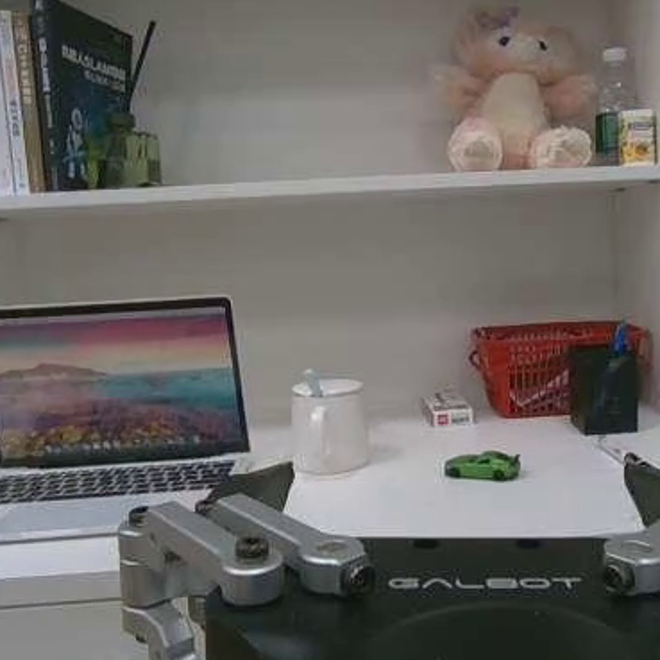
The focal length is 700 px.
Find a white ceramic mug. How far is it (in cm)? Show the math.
Location: (330, 428)
Endpoints: (292, 423), (365, 423)
Size in the image = 365 - 292 = 73 px
Real size ≈ 8.5 cm
Depth = focal length * real size / size in the image = 700 * 8.5 / 73 = 81.5 cm
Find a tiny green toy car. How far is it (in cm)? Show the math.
Location: (483, 465)
Endpoints: (446, 465), (519, 465)
Size in the image = 519 - 446 = 73 px
Real size ≈ 8.0 cm
Depth = focal length * real size / size in the image = 700 * 8.0 / 73 = 76.7 cm
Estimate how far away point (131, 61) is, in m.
1.085
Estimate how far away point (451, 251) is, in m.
1.154
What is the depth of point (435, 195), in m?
1.058
